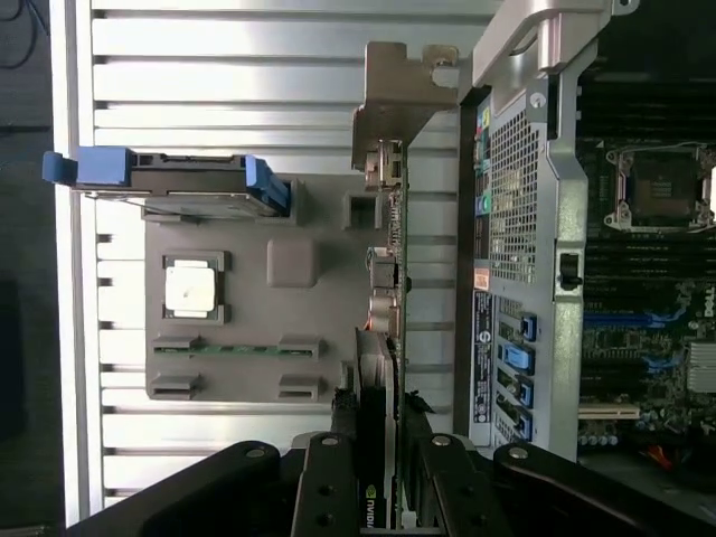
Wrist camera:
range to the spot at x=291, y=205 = 14.1 in
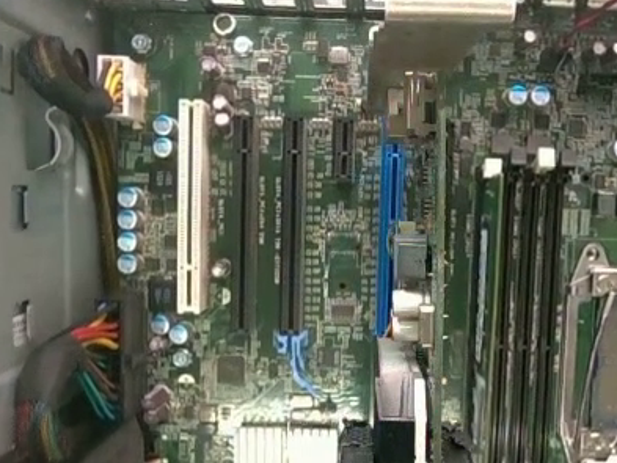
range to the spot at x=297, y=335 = 10.2 in
